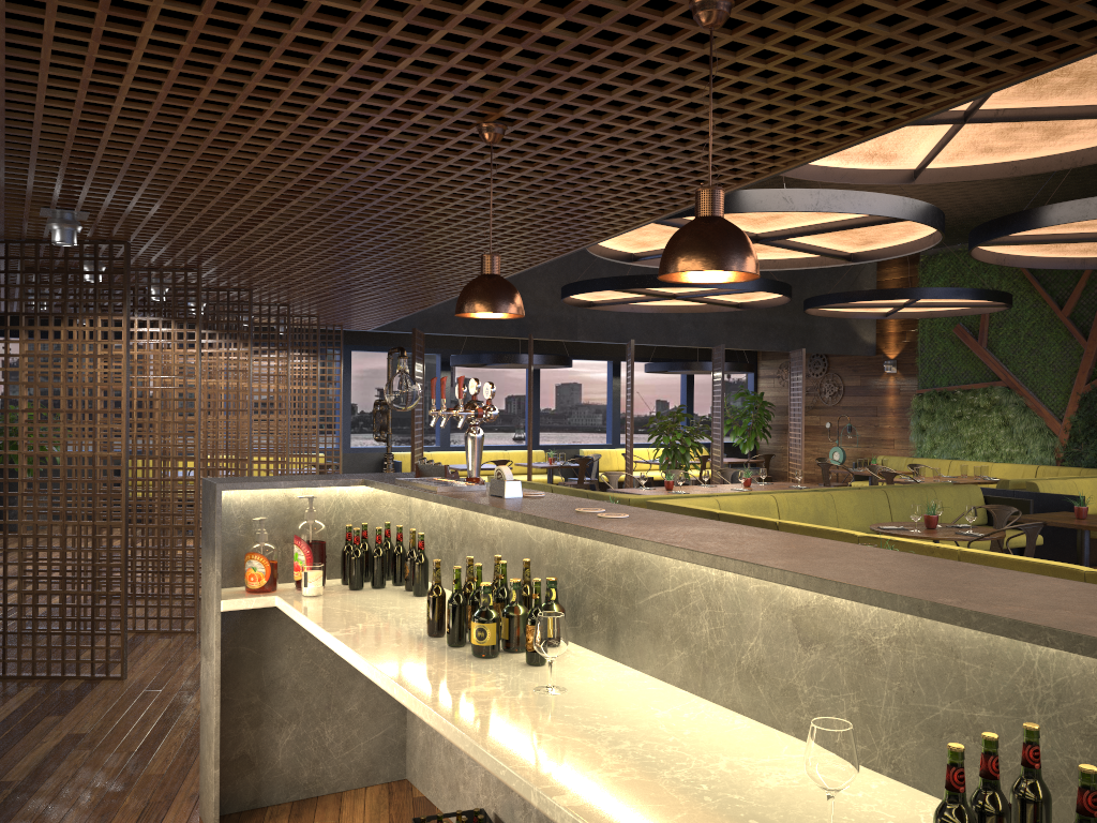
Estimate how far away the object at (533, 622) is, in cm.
283.1
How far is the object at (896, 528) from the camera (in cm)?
759.7
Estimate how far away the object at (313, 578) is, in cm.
382.1
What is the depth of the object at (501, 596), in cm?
314.6
